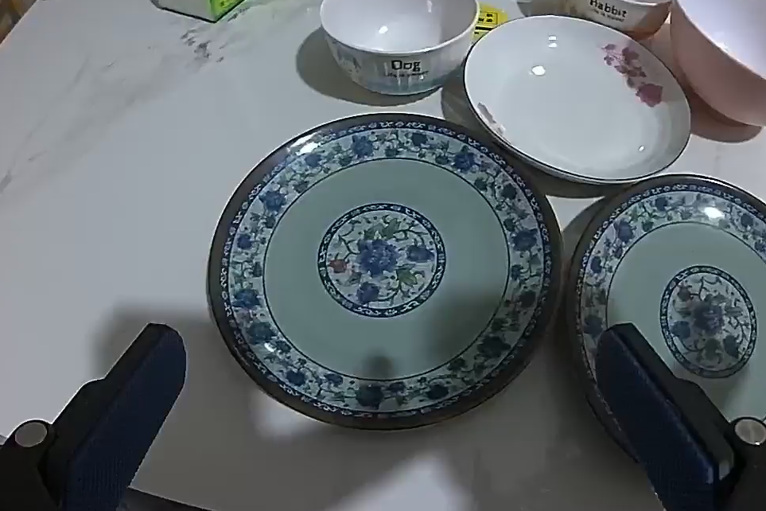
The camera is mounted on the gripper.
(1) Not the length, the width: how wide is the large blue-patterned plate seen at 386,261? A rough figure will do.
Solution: 8 inches.
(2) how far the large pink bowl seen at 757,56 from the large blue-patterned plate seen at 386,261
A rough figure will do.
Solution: 15 inches.
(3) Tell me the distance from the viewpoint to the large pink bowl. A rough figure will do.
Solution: 14 inches.
